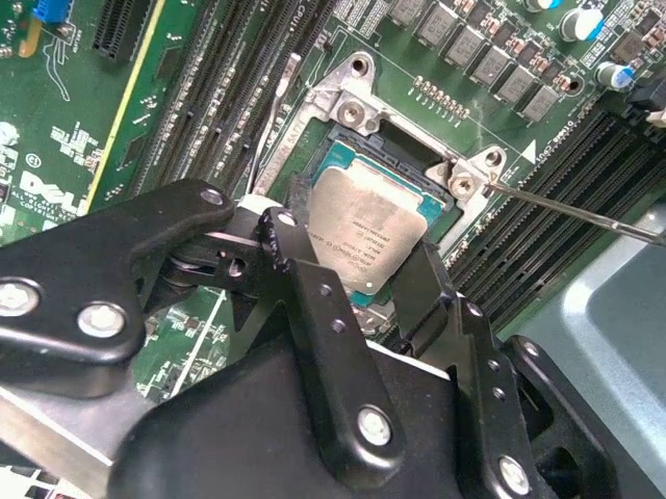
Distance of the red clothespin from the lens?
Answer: not in this picture
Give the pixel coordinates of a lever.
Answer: (x=583, y=213)
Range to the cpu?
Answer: about 5.6 inches
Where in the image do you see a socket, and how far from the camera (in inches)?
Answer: (x=354, y=129), 5.5 inches
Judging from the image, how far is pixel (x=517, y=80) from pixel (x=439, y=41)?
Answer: about 1.1 inches
